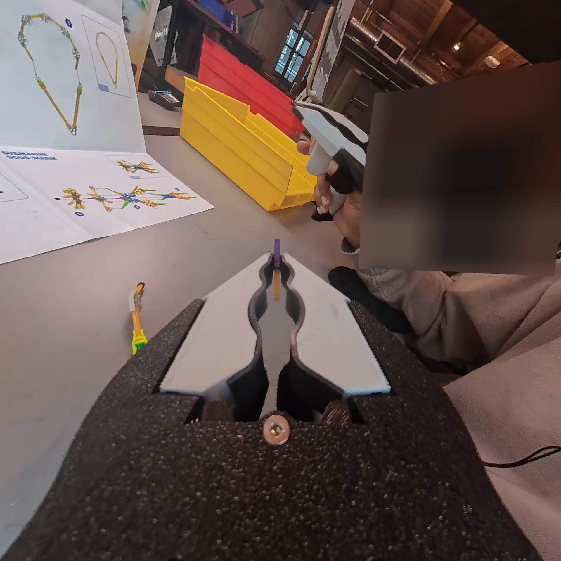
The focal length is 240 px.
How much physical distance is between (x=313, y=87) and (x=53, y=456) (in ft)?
3.854

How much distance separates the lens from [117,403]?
0.060 metres

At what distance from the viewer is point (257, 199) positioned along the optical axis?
0.470 meters

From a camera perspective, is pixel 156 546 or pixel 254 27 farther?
pixel 254 27

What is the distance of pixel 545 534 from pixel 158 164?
56.5 centimetres

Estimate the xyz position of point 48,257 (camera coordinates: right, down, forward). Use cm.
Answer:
(-18.7, -1.8, 19.0)

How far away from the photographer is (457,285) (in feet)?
1.268

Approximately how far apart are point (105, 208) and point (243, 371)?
28.1 cm

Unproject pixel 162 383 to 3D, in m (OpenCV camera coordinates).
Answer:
(-0.033, 0.029, 0.065)

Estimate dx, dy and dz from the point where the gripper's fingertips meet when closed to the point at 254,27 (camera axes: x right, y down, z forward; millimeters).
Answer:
(-426, -4213, 3772)

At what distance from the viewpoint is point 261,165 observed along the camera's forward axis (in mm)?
434

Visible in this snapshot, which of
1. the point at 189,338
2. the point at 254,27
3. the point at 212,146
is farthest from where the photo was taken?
the point at 254,27

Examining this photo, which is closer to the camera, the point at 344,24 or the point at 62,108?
the point at 62,108

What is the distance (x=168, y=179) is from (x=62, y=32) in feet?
0.550

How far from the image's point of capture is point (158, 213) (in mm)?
298

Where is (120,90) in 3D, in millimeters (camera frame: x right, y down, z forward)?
(-218, -259, 321)

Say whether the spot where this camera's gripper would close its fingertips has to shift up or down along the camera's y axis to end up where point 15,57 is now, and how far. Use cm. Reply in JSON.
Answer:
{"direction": "up", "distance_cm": 20.2}

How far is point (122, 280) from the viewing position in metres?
0.209

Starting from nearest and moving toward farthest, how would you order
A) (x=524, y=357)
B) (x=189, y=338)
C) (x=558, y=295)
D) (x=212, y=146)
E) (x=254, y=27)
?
(x=189, y=338), (x=524, y=357), (x=558, y=295), (x=212, y=146), (x=254, y=27)

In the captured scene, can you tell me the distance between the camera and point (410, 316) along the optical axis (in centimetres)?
40.8

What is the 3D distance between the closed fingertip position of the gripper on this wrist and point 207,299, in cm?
6.6

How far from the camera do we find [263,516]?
41 millimetres

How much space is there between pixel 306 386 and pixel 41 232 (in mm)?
259

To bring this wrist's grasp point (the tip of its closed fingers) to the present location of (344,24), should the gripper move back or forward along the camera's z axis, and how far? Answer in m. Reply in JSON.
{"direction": "forward", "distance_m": 0.802}

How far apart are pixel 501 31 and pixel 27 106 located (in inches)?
178.33

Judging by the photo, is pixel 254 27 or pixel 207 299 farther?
pixel 254 27

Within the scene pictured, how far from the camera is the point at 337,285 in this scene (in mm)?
392
